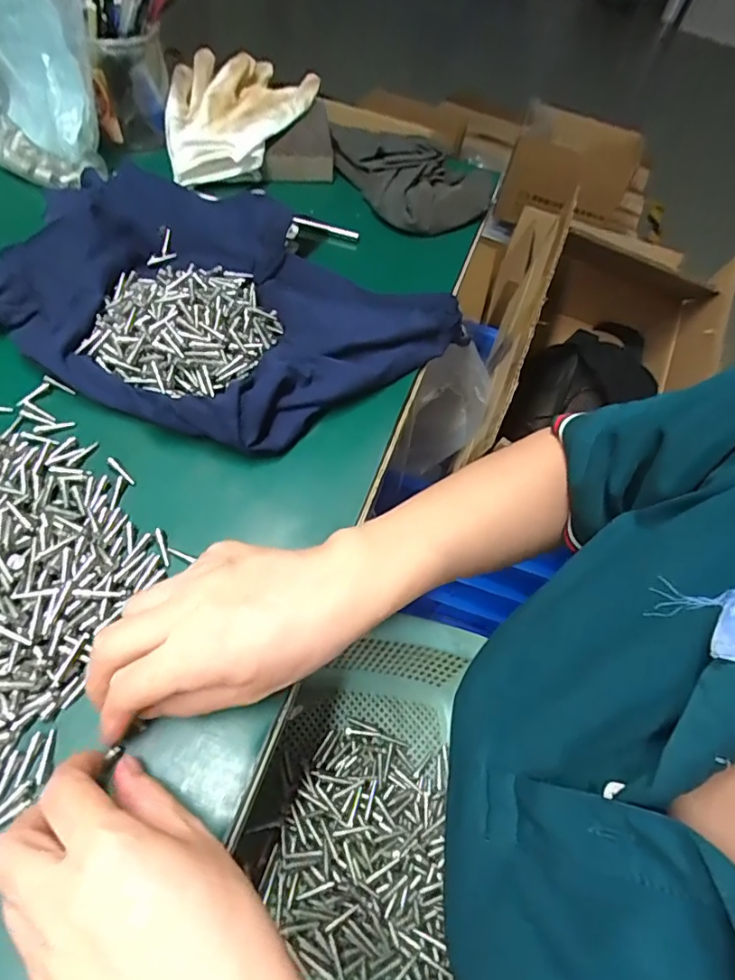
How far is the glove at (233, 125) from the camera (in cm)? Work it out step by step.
Edges: (166, 100), (314, 100)
True size ≈ 14.5 cm
Apparent size = 314 − 166 = 148 px
Focal length ≈ 530 px
Depth = focal length × true size / apparent size = 530 × 14.5 / 148 = 51.9 cm
